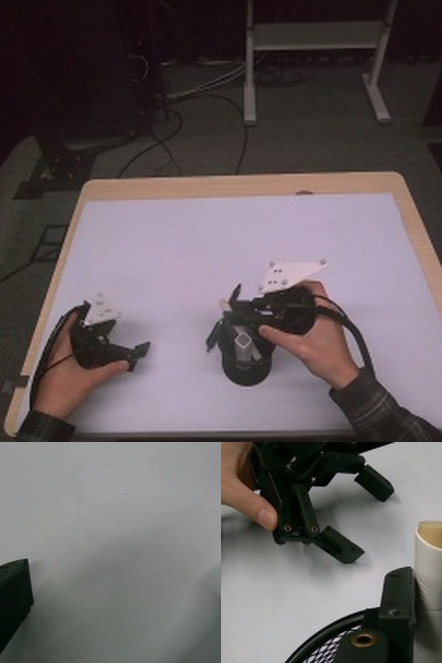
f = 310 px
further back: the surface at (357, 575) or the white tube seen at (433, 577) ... the surface at (357, 575)
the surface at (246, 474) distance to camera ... 28 cm
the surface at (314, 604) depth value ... 26 cm
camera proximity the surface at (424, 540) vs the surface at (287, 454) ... the surface at (424, 540)
